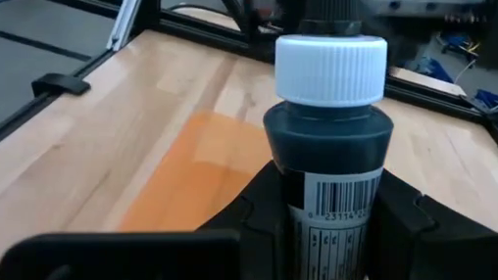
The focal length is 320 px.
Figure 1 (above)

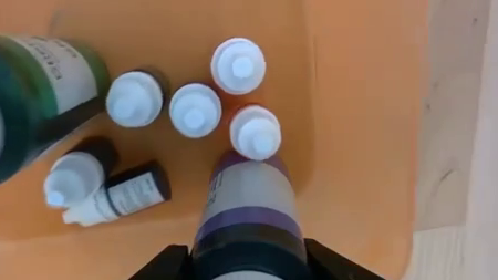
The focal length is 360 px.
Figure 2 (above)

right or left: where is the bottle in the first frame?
Right.
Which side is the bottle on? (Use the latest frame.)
Left.
